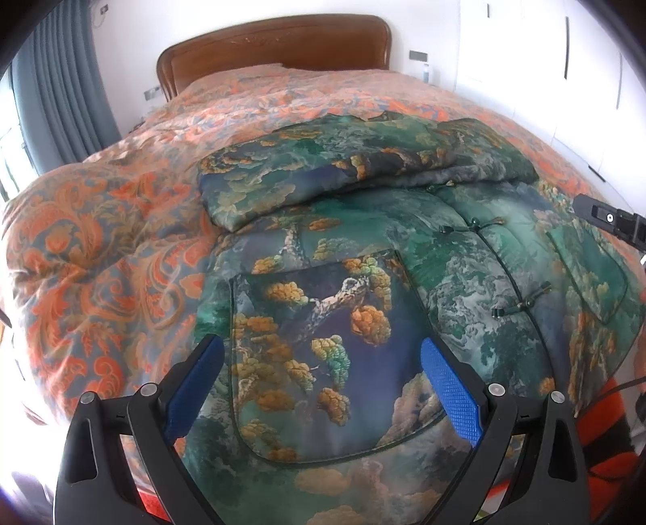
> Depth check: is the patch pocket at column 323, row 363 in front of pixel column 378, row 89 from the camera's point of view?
Yep.
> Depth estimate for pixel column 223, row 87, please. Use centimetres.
111.3 centimetres.
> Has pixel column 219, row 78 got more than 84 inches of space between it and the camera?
Nope.
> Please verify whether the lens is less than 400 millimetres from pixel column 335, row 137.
Yep.
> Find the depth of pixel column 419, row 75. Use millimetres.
1651 millimetres.
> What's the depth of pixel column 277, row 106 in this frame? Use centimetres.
74.8 centimetres.
